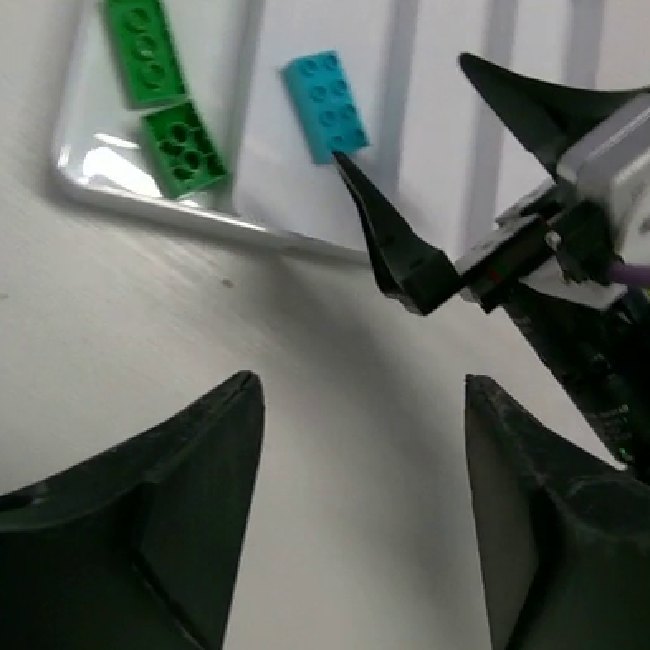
- Considering only width, is the small green brick seen at (189,164) too wide to pass between fingers opened to 67 mm? Return a boolean.
- false
- In comparison with the blue brick seen at (318,81), is the small green brick seen at (189,164) positioned left or right in the photo?
- left
